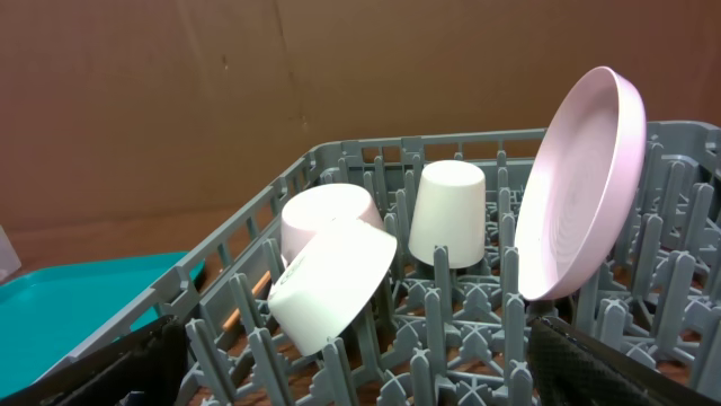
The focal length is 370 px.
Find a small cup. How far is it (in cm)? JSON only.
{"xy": [448, 214], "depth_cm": 32.1}
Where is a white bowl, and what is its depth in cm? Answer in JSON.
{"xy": [323, 289], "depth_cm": 24.7}
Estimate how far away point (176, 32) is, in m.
0.548
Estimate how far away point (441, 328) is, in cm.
24.8
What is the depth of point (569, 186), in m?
0.316
